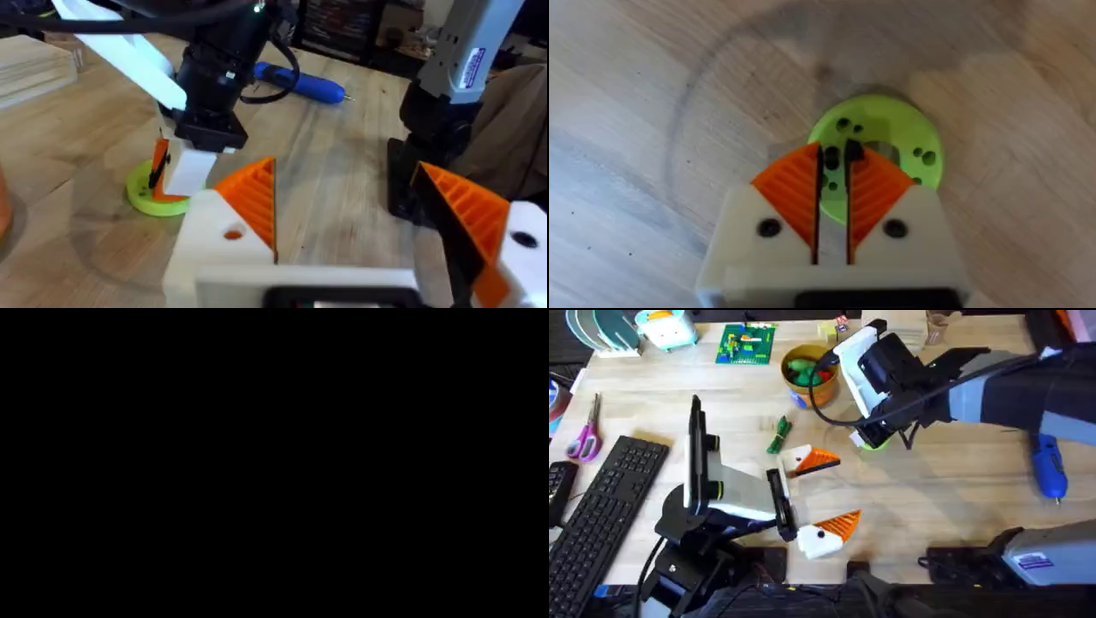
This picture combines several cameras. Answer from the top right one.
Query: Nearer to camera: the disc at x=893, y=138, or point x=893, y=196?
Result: point x=893, y=196
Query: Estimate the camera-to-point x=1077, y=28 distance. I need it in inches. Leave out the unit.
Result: 8.2
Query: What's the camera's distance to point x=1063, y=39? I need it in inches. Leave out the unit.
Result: 8.3
